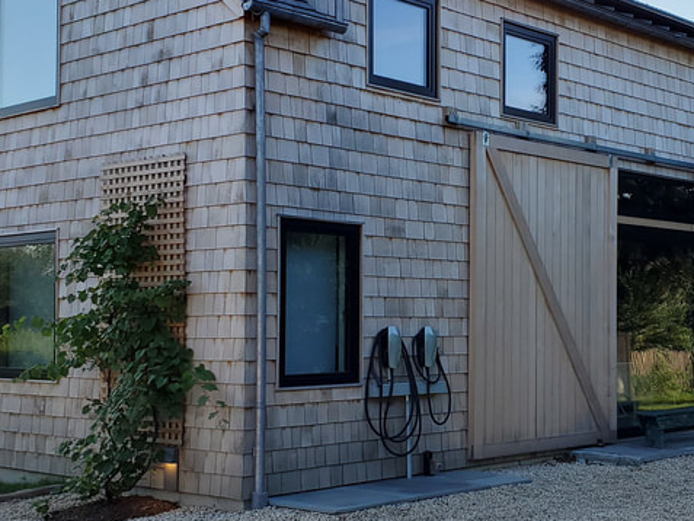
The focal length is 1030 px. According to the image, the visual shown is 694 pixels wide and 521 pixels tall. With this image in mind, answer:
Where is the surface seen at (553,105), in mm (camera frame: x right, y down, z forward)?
(2078, -1556, 10209)

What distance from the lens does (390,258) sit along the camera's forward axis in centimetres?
865

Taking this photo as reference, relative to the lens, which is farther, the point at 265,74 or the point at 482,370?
the point at 482,370

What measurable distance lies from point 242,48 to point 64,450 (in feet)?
11.2

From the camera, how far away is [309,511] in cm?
740

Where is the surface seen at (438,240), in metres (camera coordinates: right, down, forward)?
(0.82, -0.17, 9.07)

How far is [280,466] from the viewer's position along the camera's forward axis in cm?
783

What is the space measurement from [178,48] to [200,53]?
12.4 inches

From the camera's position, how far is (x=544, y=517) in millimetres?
7200

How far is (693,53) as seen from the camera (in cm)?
1191

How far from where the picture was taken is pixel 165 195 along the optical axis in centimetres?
835

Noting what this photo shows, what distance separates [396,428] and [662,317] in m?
4.24

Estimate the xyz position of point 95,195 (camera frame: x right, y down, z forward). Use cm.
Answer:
(-212, -55, 917)

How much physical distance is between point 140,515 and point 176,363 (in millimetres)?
1150

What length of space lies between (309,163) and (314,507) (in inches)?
103

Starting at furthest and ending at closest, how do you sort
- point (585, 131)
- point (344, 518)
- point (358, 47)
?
point (585, 131) > point (358, 47) > point (344, 518)

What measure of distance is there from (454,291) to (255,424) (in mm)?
2366

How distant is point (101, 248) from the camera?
8312 millimetres

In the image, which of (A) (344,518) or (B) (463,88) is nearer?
(A) (344,518)

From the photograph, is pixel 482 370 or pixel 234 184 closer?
pixel 234 184

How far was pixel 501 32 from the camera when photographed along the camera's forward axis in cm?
979

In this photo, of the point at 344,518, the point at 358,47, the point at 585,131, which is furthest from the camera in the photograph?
the point at 585,131

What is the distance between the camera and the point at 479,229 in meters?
9.33
